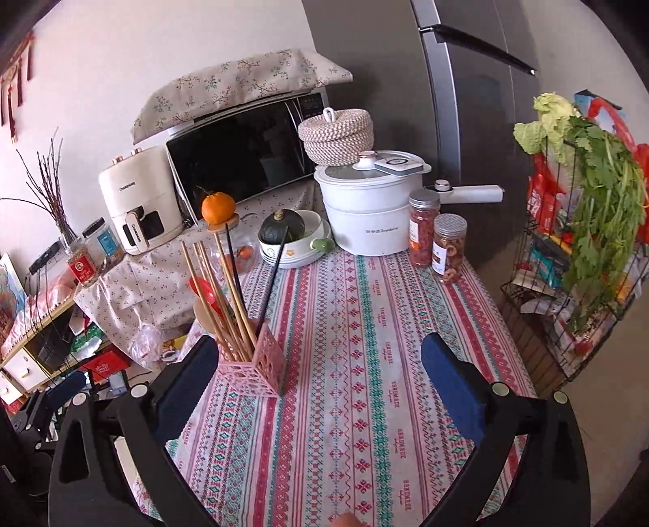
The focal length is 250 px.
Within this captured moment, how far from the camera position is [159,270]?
64.1 centimetres

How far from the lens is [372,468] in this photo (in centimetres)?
21.7

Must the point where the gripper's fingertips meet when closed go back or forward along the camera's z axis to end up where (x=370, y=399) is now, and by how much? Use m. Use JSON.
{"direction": "forward", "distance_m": 0.166}

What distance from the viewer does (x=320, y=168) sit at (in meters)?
0.538

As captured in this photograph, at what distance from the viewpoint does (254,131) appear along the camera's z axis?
22.54 inches

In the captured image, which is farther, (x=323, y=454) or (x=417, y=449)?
(x=323, y=454)

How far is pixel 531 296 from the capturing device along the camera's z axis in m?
0.404

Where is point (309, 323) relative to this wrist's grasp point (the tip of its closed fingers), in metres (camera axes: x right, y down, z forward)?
(-0.019, 0.060, 0.298)

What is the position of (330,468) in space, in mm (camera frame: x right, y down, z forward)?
(13, 240, 227)

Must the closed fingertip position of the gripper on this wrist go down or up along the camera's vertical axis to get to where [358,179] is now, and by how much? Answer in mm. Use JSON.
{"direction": "up", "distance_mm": 197}

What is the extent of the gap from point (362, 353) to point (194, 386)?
1.015ft

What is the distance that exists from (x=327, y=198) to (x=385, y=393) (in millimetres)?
372

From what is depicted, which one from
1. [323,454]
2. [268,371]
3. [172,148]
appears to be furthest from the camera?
[172,148]

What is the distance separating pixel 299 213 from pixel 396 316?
350 millimetres

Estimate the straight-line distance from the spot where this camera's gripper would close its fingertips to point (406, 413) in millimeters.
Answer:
229

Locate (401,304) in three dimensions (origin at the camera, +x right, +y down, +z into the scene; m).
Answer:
(0.142, 0.063, 0.415)

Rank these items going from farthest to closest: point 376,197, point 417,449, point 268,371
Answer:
point 376,197
point 268,371
point 417,449

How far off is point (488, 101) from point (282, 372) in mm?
831

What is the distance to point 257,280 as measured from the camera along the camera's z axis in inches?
21.83

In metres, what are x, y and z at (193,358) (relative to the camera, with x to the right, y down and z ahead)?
(-0.050, 0.036, 0.086)

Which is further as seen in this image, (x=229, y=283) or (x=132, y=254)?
(x=132, y=254)

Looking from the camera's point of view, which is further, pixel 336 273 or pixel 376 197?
pixel 336 273

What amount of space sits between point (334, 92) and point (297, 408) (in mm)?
949

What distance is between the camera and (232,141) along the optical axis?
558mm

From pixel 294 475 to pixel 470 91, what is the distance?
32.60 inches

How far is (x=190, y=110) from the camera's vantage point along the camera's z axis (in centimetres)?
44.0

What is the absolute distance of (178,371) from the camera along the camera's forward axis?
0.077 metres
